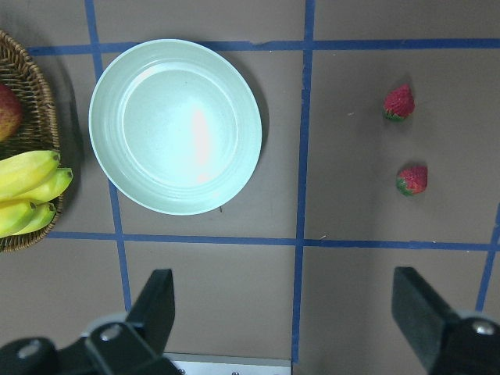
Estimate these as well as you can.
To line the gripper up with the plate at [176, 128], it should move 11.1 centimetres to the left and 5.0 centimetres up.
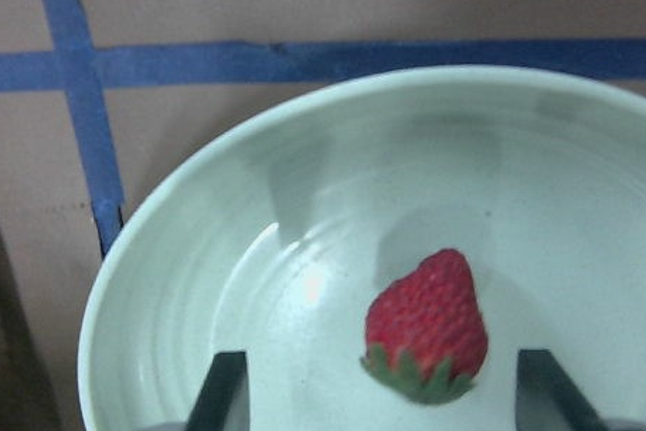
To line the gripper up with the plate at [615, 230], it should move 5.7 centimetres to the right and 3.4 centimetres up.
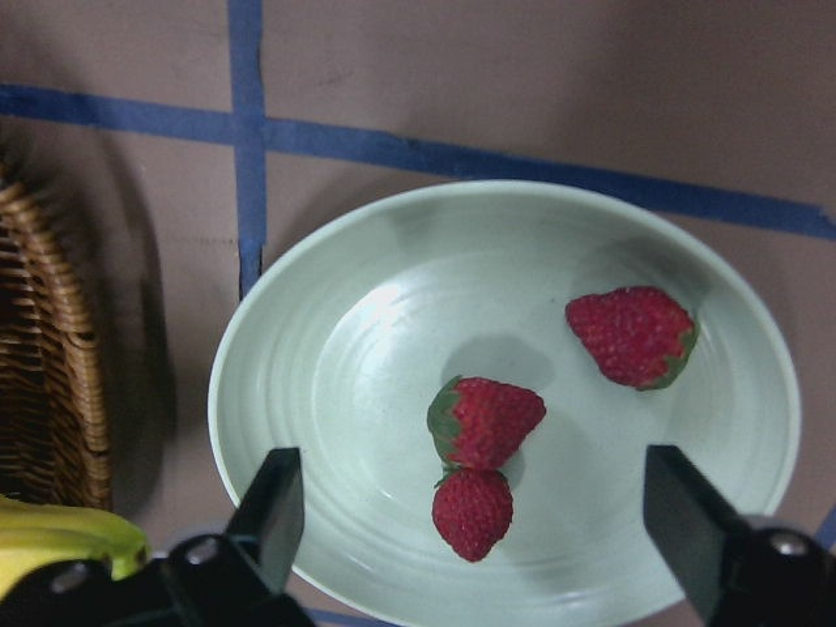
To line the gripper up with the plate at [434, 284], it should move 1.1 centimetres to the left and 3.9 centimetres up.
